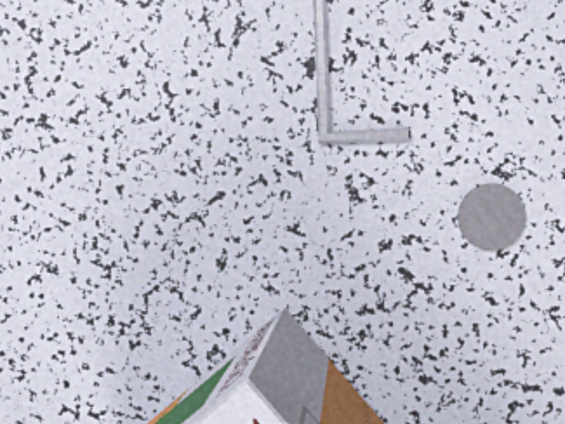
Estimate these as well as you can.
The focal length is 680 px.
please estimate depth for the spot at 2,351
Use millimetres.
255

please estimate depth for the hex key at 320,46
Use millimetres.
232

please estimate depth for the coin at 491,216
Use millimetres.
230

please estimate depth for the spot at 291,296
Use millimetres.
242

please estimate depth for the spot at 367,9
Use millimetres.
233

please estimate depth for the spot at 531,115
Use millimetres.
229

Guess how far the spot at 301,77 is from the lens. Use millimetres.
237

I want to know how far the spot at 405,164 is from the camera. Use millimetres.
235

